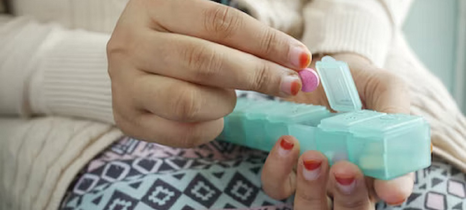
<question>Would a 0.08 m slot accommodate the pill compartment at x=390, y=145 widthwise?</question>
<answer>Yes.</answer>
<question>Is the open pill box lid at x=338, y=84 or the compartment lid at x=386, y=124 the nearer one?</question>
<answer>The compartment lid.</answer>
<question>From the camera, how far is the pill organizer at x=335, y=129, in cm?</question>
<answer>The pill organizer at x=335, y=129 sits about 34.0 cm away.</answer>
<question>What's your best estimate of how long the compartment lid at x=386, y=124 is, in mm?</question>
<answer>Around 34 mm long.</answer>
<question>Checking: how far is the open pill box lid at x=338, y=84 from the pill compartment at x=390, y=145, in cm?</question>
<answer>Around 6.3 cm, point to point.</answer>
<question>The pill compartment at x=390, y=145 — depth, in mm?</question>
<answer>Roughly 320 mm.</answer>
